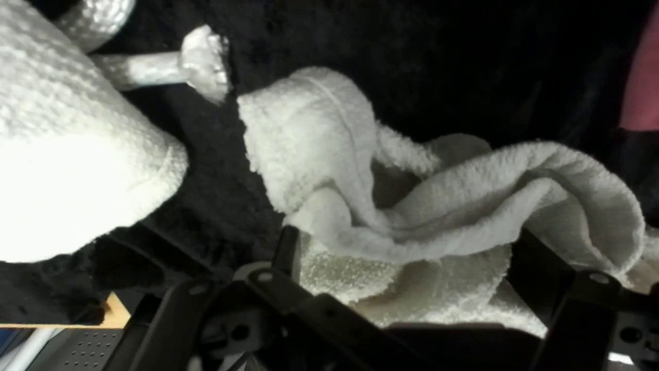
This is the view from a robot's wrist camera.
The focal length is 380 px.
Prompt: Tell me the distance from the viewpoint to pixel (452, 161). In mm, please.
Response: 136 mm.

Prompt: Tell me the distance from the viewpoint to the grey-white cloth @ (462, 196). In mm, please.
Response: 127 mm.

Prompt: Tell me the distance from the viewpoint to pixel (64, 318). In mm, please.
Response: 239 mm.

Prompt: Tell me the distance from the viewpoint to pixel (420, 212). In mm, please.
Response: 128 mm.

Prompt: Tell me the distance from the viewpoint to pixel (590, 224). In mm, please.
Response: 138 mm.

Prompt: Tell me the distance from the viewpoint to pixel (466, 209). In mm, please.
Response: 129 mm.

Prompt: Camera-to-pixel (590, 292) range? In mm, please.
Response: 107 mm.

